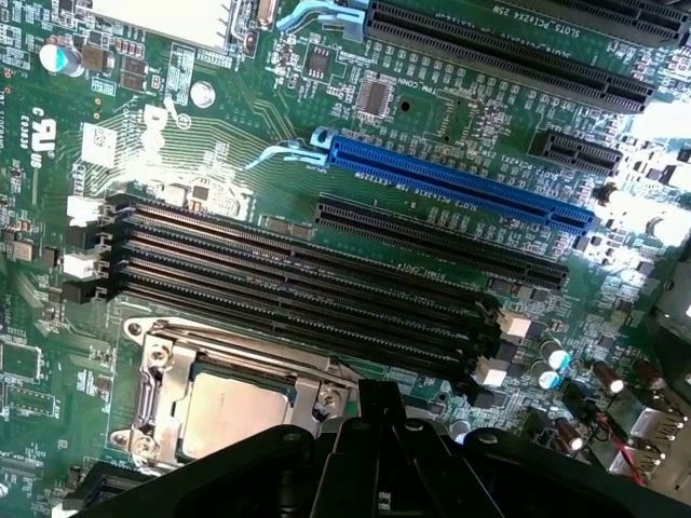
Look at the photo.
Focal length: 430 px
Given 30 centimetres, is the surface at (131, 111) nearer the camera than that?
yes
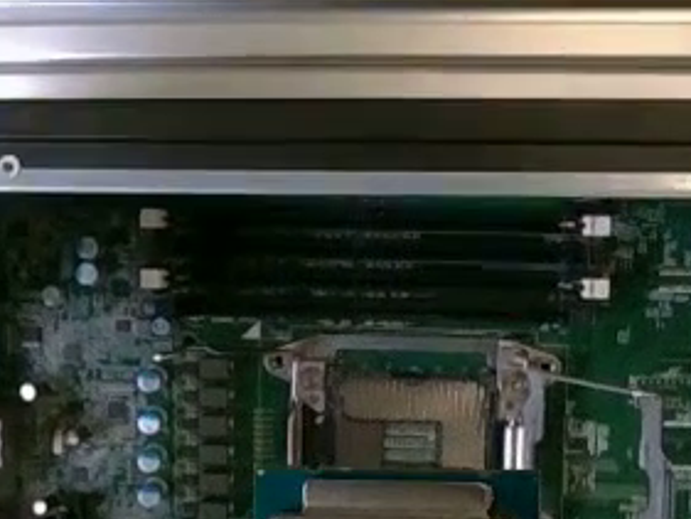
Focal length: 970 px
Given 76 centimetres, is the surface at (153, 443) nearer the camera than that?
yes
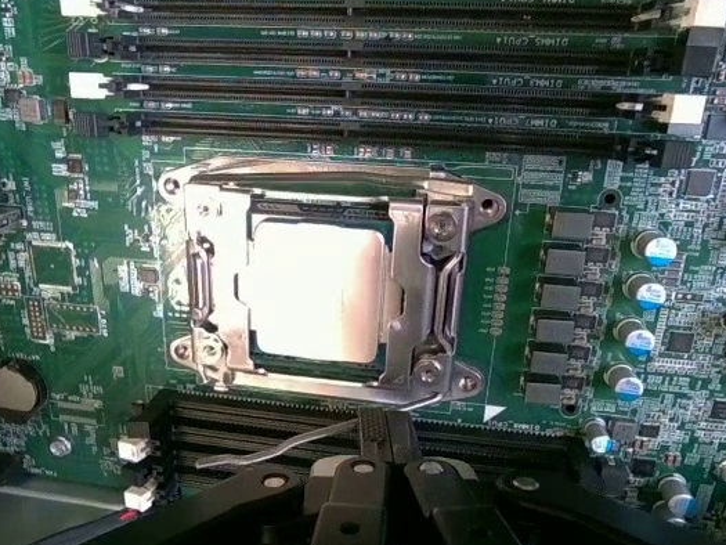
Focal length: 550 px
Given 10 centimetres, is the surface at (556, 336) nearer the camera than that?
no
